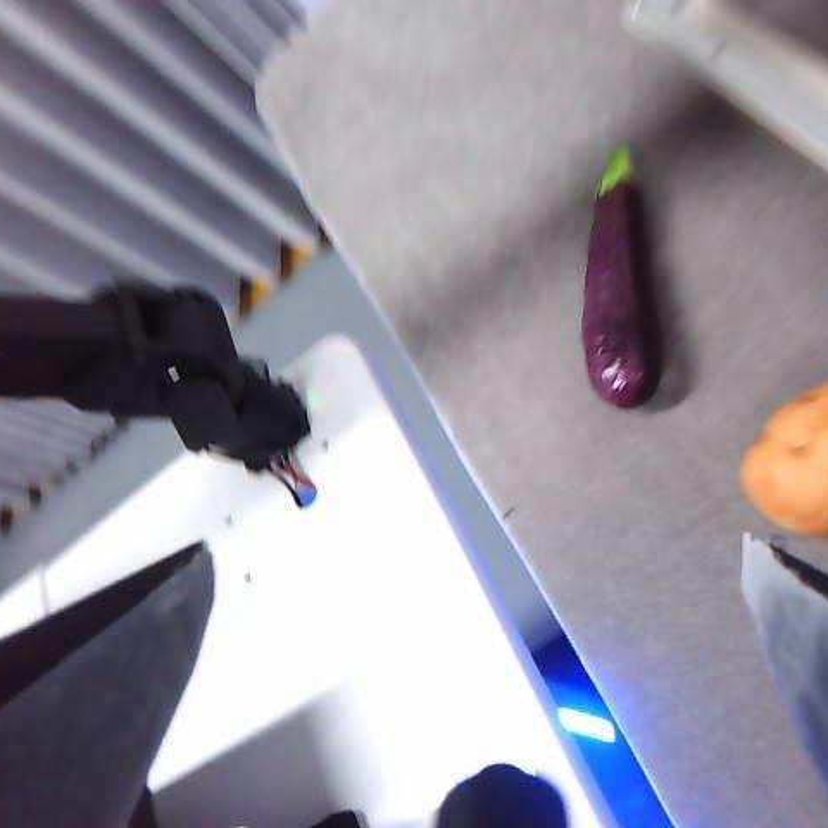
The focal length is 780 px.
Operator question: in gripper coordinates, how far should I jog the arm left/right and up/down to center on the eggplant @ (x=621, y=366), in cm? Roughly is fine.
7 to the right, 6 down
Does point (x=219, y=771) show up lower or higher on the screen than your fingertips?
lower
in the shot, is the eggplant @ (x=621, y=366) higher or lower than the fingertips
higher
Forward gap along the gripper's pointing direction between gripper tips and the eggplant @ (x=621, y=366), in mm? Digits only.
286
